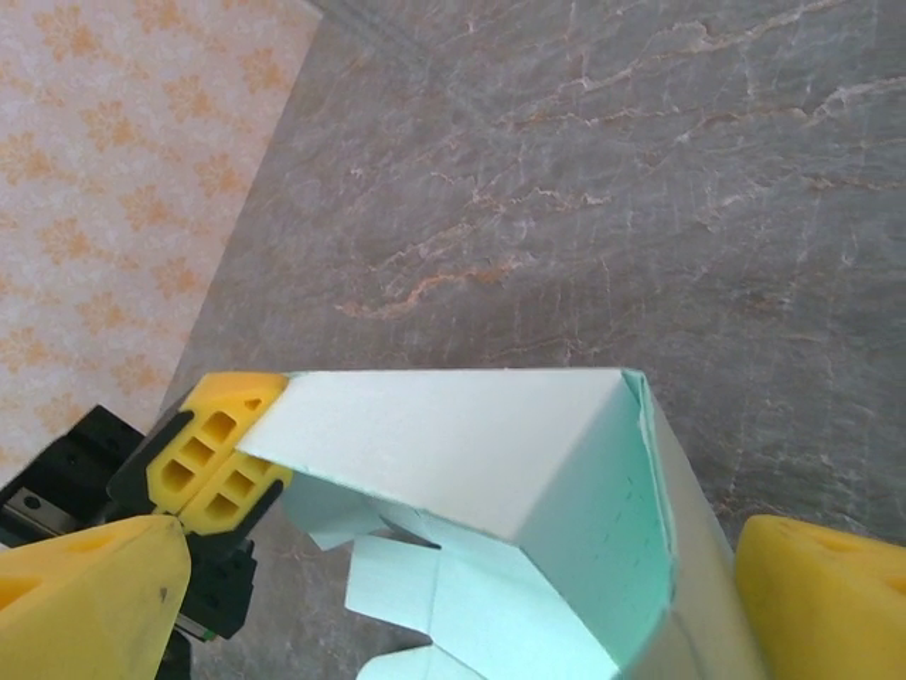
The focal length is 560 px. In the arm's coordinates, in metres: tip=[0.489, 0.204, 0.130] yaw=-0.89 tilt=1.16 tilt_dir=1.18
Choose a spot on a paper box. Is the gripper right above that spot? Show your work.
Paper box: at (568, 556)
Going straight down, the gripper lands at: (491, 547)
Gap right in the image ≈ 0.007 m
Gap up in the image ≈ -0.001 m
Image right, in the arm's axes = (cos(yaw), sin(yaw)) = (cos(-0.89), sin(-0.89)) = (0.629, -0.777)
Image up, in the arm's axes = (-sin(yaw), cos(yaw)) = (0.777, 0.629)
Move = gap right × image right + gap up × image up = 0.007 × (0.629, -0.777) + (-0.001) × (0.777, 0.629) = (0.004, -0.006) m
Target = tip + move = (0.489, 0.204) + (0.004, -0.006) = (0.493, 0.198) m
Length of the move = √(0.004² + (-0.006)²) = 0.007 m
Lined up (within 0.02 m)? 0.007 < 0.02, so yes
